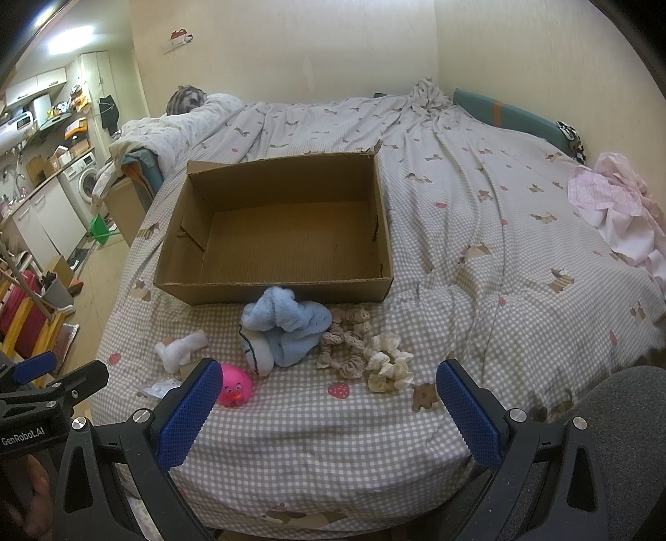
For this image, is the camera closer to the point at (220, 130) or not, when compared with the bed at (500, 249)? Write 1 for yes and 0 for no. 0
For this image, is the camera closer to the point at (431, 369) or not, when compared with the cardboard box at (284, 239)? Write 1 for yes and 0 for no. 1
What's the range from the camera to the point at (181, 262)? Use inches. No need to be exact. 13 in
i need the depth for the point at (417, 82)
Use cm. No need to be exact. 140 cm
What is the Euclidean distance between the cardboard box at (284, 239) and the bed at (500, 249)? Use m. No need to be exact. 0.35 m
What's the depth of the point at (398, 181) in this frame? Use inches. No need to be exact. 21 in
